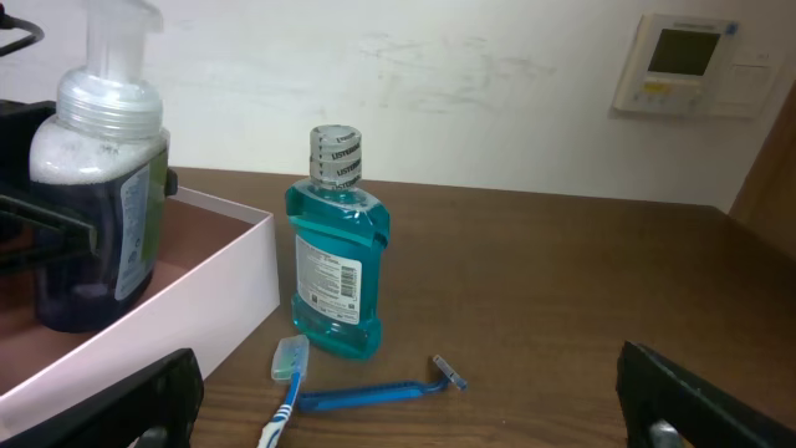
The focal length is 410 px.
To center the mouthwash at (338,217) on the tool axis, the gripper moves 3.6 cm to the left and 3.1 cm down.
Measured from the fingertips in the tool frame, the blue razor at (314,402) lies 5.5 cm to the left, 15.0 cm down and 12.3 cm forward.
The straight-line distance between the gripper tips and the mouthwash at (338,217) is 16.7 cm.
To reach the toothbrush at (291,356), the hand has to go left.
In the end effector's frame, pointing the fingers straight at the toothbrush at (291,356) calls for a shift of 7.8 cm to the left and 14.5 cm down.
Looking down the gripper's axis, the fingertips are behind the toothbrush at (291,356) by 16.0 cm.
